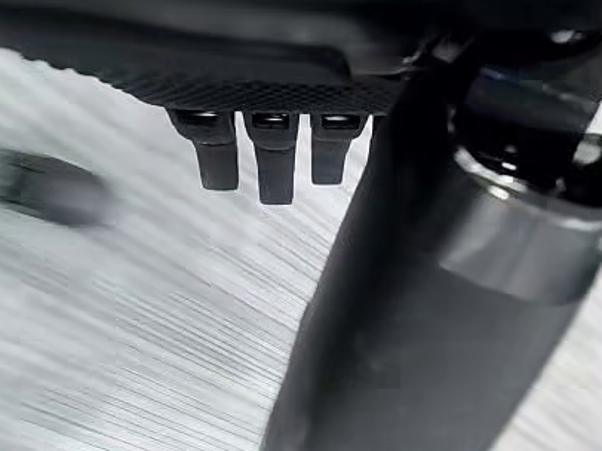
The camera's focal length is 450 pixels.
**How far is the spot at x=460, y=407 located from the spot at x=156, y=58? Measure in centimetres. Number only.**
7.3

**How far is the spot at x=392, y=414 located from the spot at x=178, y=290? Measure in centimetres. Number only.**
54.7

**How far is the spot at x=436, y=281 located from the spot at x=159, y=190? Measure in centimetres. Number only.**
53.7

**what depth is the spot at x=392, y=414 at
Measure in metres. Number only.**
0.077

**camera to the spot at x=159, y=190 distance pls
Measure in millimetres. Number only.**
563

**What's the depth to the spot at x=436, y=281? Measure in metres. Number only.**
0.065

